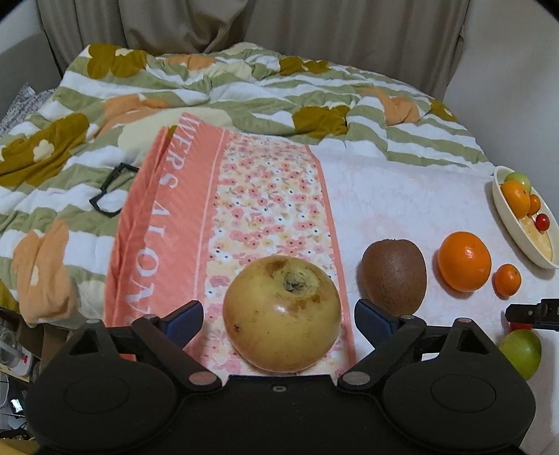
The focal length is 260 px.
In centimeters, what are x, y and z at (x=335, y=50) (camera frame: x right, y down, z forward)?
(28.8, -98.8, 104.3)

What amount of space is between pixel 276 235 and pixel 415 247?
0.379 ft

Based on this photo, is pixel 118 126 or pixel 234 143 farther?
pixel 118 126

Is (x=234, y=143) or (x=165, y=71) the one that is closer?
(x=234, y=143)

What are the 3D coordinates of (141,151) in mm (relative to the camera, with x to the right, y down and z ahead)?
(-317, -212, 513)

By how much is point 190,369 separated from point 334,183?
0.238 meters

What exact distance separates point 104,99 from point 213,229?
2.449 feet

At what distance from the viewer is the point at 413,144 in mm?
698

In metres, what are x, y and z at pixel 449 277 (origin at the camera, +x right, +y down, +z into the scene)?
(0.153, 0.030, 0.198)

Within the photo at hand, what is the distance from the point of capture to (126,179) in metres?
0.500

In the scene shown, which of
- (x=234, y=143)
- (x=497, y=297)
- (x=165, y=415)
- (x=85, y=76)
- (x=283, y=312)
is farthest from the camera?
(x=85, y=76)

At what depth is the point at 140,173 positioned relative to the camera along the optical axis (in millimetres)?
211

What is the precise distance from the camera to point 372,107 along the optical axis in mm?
676

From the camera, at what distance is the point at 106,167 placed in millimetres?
494

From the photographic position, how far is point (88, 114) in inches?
21.24

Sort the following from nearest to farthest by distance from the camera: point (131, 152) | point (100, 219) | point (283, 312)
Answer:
point (283, 312) → point (100, 219) → point (131, 152)

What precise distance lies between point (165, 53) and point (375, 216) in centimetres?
124.4

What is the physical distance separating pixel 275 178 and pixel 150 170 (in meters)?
0.126

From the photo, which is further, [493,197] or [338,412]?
[493,197]

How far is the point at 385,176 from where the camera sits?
28.4 cm

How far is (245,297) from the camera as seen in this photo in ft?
0.439

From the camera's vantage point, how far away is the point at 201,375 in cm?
6.3

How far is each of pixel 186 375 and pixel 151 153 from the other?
23.1 cm
